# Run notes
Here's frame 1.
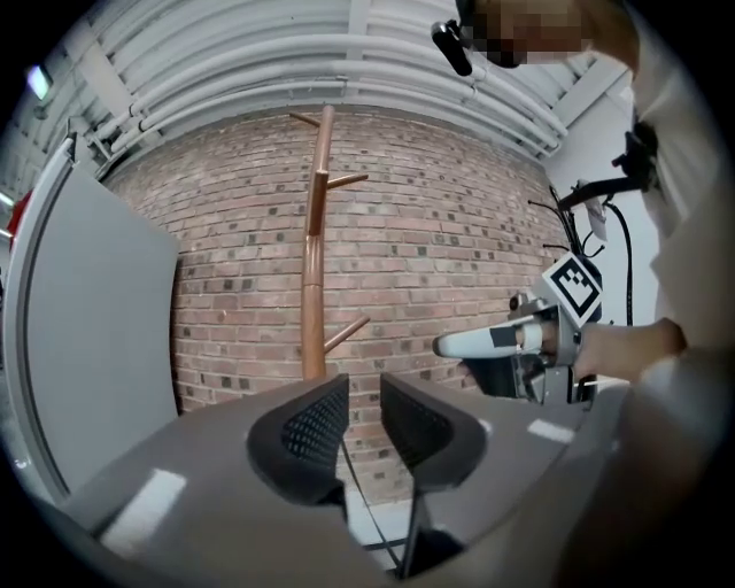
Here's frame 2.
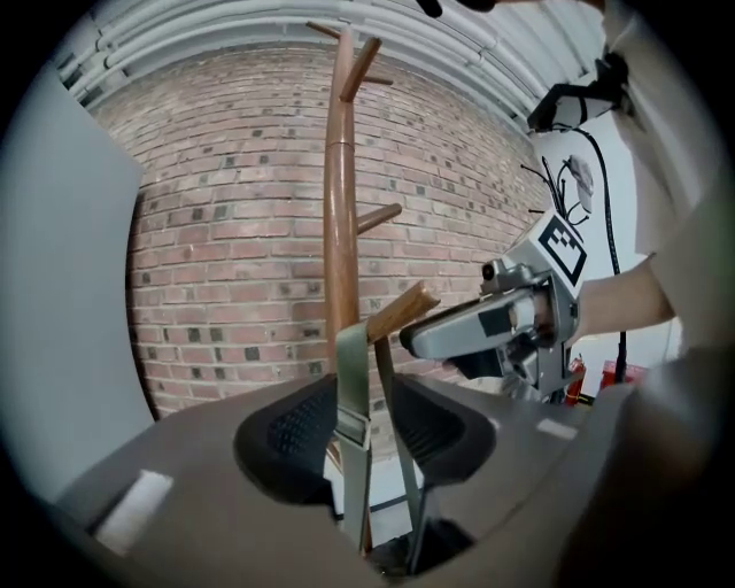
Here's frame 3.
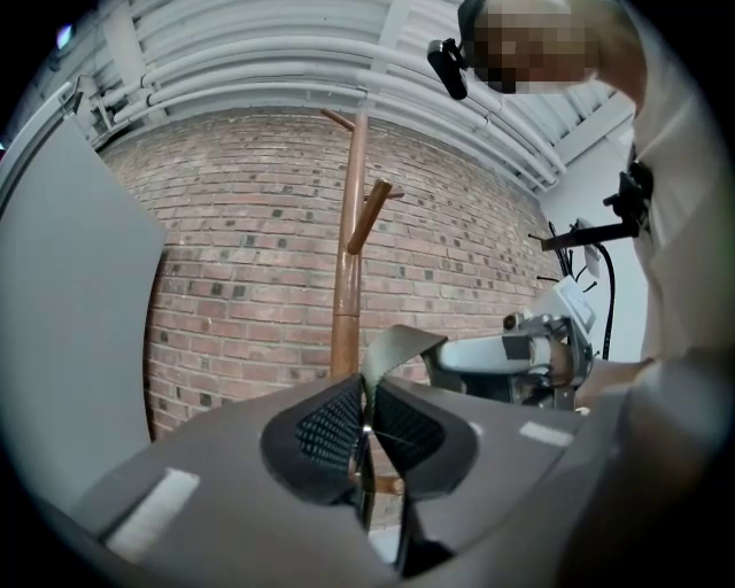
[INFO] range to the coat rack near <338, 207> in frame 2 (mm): 146
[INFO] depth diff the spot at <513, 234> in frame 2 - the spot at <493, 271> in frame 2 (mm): 600
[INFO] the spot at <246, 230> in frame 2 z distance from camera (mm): 403
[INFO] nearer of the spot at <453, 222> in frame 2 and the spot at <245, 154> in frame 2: spot at <245, 154> in frame 2
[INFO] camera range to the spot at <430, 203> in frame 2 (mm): 575
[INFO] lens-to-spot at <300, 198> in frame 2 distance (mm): 444
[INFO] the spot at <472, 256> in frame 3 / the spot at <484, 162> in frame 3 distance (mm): 1131
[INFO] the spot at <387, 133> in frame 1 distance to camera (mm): 747
